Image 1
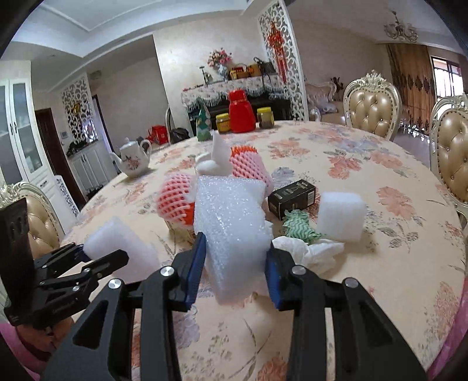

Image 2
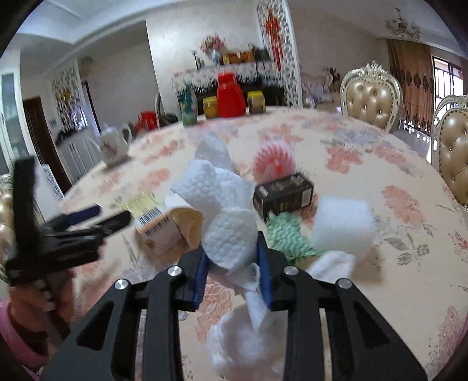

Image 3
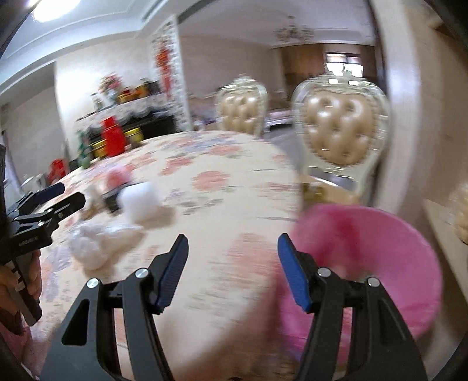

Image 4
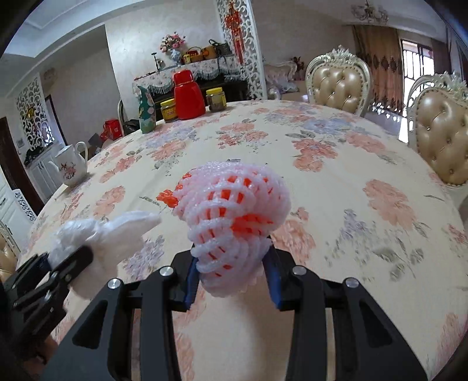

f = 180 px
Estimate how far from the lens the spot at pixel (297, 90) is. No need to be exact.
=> 2647 millimetres
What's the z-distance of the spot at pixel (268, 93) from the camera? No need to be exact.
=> 2248 millimetres
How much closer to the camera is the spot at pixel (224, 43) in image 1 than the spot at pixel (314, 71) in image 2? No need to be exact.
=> 448 millimetres
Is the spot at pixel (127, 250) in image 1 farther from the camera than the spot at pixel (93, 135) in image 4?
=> no
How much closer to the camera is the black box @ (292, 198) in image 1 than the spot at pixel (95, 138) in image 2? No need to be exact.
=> 2283 millimetres
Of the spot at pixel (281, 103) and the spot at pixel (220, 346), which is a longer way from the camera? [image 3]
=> the spot at pixel (281, 103)
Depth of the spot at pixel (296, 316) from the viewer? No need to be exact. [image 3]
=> 162 millimetres
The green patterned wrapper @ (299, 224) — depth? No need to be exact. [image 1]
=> 245 millimetres
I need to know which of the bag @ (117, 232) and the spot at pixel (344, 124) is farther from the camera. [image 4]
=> the spot at pixel (344, 124)
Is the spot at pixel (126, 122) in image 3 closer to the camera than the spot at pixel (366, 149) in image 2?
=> no
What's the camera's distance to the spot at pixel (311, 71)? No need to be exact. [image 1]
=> 2753 millimetres
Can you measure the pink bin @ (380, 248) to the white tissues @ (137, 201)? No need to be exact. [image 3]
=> 451 millimetres
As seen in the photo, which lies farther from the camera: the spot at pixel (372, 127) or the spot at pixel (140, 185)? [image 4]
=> the spot at pixel (372, 127)
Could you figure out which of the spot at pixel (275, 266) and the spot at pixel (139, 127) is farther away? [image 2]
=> the spot at pixel (139, 127)
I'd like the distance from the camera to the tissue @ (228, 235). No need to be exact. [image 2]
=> 101 millimetres
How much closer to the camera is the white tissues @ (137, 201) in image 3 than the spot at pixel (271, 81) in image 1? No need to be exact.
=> 2139 millimetres
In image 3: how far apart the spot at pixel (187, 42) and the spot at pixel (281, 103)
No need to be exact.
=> 3170 millimetres
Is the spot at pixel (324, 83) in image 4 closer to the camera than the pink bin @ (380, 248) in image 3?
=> no
